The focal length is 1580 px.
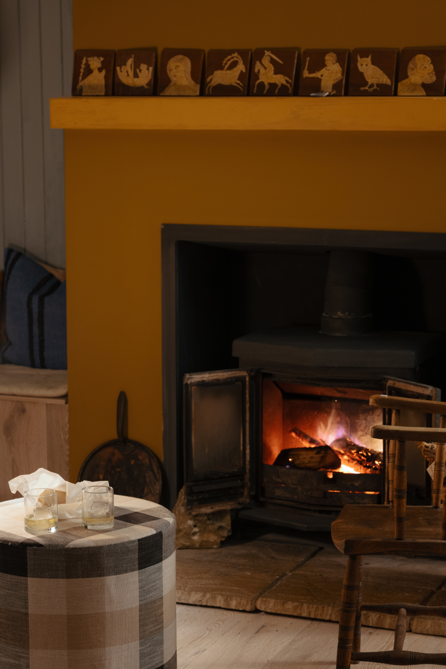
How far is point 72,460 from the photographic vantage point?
6.36m

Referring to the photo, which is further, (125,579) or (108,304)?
(108,304)

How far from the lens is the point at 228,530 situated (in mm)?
6045

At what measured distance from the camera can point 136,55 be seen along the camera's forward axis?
18.6 ft

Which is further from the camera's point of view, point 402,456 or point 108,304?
point 108,304

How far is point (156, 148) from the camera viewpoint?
5.81 m

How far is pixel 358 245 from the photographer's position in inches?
213

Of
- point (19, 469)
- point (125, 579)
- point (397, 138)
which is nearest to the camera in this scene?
point (125, 579)

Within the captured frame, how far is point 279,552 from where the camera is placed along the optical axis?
5796 mm

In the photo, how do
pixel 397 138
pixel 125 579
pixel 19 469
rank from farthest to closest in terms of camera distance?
pixel 19 469 → pixel 397 138 → pixel 125 579

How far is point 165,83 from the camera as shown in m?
5.61

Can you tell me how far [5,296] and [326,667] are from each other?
3.73 metres

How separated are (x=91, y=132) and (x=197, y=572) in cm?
170

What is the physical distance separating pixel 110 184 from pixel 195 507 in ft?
4.12

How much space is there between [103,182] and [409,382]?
4.77 feet

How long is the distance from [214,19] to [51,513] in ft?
8.00

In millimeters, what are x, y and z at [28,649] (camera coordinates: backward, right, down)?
(-3441, -422, 684)

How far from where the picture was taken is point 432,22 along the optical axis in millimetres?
5049

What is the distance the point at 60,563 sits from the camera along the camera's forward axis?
3.41 m

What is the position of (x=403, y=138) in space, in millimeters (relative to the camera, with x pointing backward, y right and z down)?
(-5205, 593, -645)

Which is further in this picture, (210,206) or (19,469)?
(19,469)

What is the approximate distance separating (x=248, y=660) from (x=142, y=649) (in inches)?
36.3

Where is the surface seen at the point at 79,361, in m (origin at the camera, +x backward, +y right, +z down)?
(-6.24, -0.57, 0.10)
